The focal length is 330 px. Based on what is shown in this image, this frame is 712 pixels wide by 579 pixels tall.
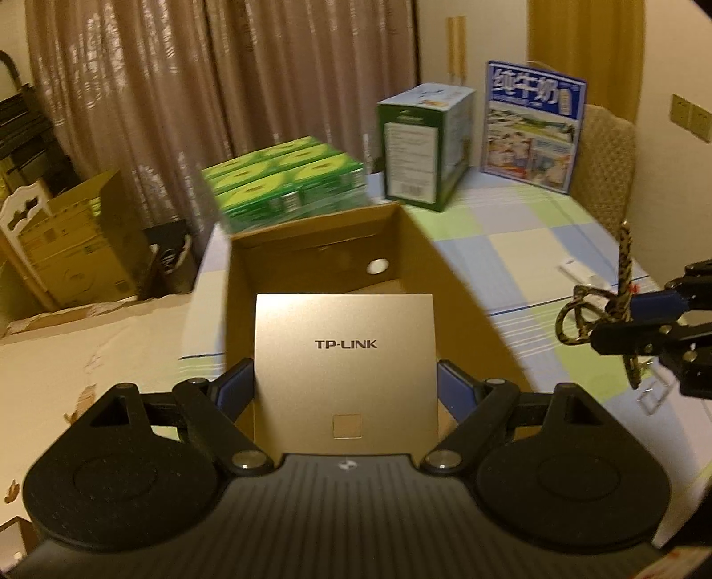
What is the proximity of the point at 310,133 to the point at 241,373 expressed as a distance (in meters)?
1.507

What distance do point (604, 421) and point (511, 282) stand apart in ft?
1.435

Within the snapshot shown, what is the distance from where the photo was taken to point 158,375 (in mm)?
690

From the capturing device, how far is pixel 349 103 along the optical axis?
1335 millimetres

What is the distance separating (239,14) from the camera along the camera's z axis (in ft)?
3.214

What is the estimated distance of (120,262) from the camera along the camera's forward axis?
0.905 m

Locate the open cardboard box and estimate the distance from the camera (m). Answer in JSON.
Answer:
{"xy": [418, 236], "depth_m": 0.359}

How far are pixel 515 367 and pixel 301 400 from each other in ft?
0.542

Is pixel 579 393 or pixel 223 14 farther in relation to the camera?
pixel 223 14

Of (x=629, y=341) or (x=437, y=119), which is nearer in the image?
(x=629, y=341)

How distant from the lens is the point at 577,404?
0.075 m

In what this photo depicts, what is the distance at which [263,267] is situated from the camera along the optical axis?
1.340 feet

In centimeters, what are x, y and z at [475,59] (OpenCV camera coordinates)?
(39.3, -68.4, 79.3)

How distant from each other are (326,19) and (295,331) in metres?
1.464

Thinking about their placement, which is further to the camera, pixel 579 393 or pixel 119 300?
pixel 119 300

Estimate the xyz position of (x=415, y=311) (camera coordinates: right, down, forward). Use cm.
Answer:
(3.1, 1.3, 15.1)

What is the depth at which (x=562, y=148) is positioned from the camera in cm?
57.5

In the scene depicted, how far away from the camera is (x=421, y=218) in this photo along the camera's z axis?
0.598 meters
